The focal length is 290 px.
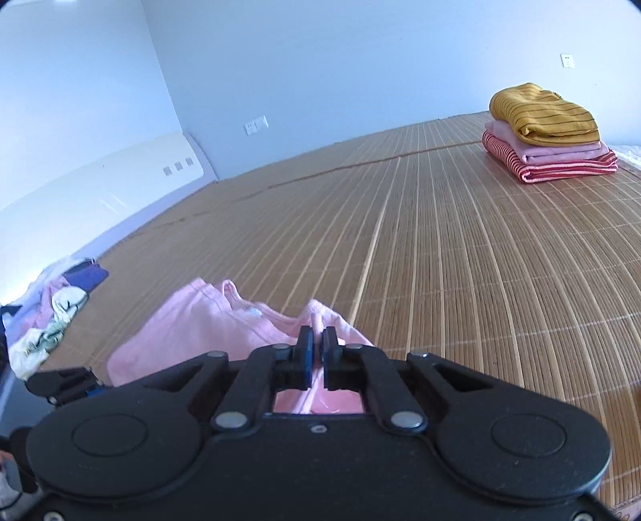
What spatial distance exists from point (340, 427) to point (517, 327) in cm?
19.6

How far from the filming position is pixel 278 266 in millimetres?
416

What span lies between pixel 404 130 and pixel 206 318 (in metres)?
1.41

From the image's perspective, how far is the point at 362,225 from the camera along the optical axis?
44.6 centimetres

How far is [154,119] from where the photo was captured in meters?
1.74

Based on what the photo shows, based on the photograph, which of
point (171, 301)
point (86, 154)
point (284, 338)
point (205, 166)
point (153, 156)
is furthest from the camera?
point (205, 166)

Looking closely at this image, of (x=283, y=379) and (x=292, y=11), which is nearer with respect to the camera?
(x=283, y=379)

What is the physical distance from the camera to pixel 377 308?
0.27m

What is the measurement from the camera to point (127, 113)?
5.031 ft

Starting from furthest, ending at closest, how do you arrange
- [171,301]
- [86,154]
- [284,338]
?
1. [86,154]
2. [171,301]
3. [284,338]

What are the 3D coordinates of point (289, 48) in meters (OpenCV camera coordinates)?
(-0.177, -1.340, 1.501)

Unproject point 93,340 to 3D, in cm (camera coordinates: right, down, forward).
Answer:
(-42.8, 14.8, 43.5)

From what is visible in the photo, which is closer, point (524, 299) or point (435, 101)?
point (524, 299)

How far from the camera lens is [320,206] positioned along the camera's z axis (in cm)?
59.2

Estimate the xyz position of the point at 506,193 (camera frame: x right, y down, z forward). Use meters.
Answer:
(0.276, -0.102, 0.364)

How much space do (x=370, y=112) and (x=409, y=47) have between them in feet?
1.58

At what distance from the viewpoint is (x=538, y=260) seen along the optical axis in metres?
0.23

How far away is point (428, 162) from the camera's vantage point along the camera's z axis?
64.8 centimetres

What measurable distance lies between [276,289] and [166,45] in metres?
2.46

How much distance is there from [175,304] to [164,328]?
0.141 ft

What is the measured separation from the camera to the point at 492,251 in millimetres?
270

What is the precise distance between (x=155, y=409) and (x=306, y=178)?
935mm

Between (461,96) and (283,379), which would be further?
(461,96)
